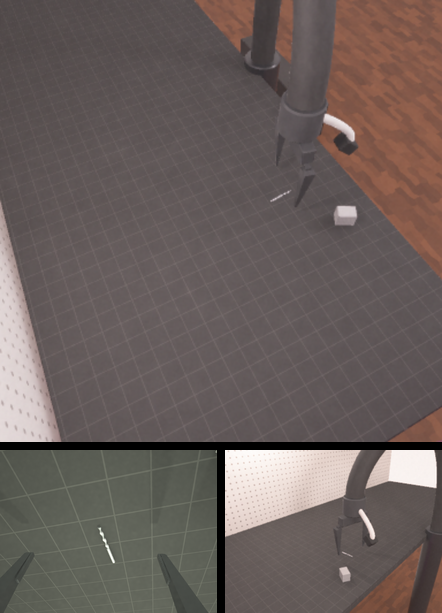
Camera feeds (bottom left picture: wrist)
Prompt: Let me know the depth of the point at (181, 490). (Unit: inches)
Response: The camera is 4.3 inches from the point at (181, 490).

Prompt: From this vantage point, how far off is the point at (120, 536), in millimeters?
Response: It's roughly 137 millimeters from the lens.

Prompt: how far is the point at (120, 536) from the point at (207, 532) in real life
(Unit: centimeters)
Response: approx 8.0 centimeters

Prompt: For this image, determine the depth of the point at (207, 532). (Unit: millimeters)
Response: Maybe 135 millimeters.

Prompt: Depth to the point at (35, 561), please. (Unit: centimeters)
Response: 15.8 centimeters from the camera.

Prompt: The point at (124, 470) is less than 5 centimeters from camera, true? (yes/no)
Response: No.

